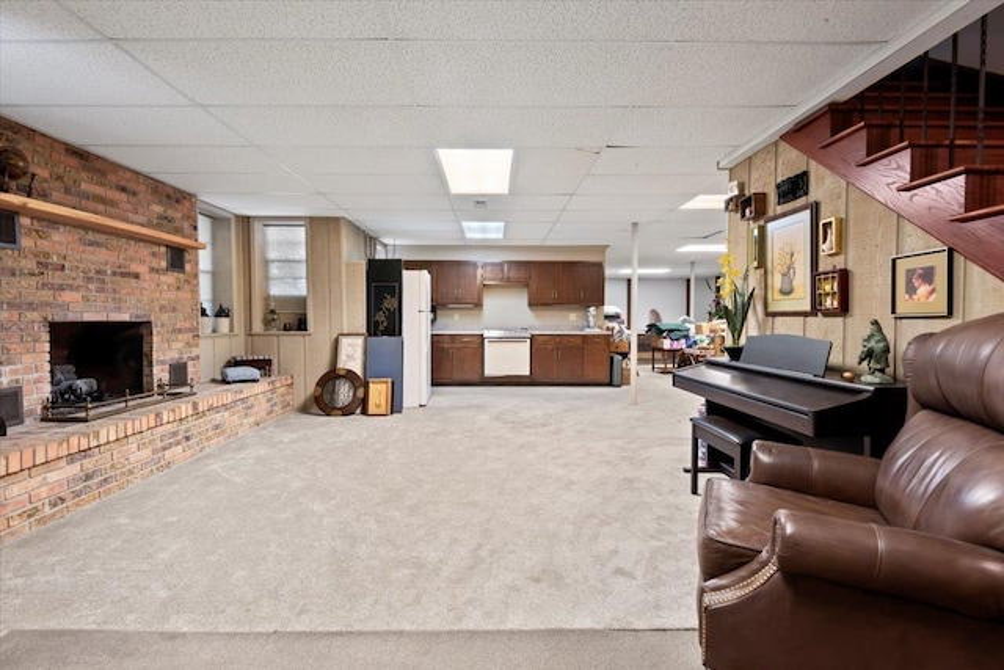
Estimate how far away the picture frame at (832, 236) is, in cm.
269.7
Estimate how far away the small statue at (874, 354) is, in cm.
228.7
